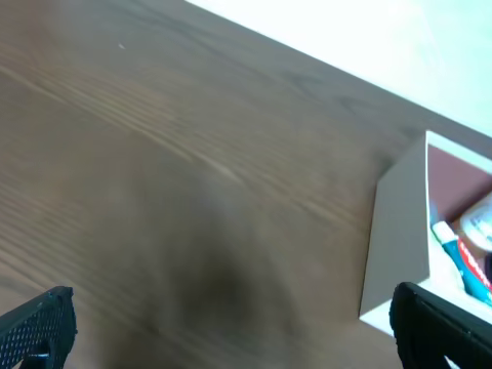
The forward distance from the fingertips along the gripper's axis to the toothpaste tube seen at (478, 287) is 18.6cm.
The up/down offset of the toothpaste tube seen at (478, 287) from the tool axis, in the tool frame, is 16.9cm down.
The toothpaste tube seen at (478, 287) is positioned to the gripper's right.
